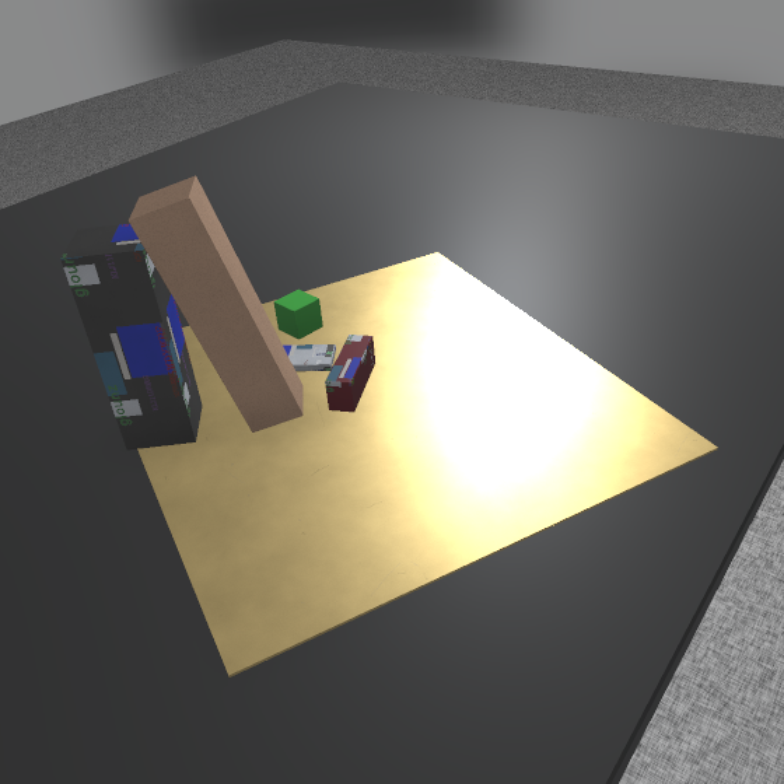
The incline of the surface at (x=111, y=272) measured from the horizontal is 90°.
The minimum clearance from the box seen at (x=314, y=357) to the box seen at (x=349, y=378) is 0.6 in.
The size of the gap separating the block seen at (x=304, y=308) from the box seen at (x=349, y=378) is 2.8 in.
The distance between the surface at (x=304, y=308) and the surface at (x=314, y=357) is 2.4 in.
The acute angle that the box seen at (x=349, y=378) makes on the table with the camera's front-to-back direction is 15°.
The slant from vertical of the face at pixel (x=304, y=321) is 0°.
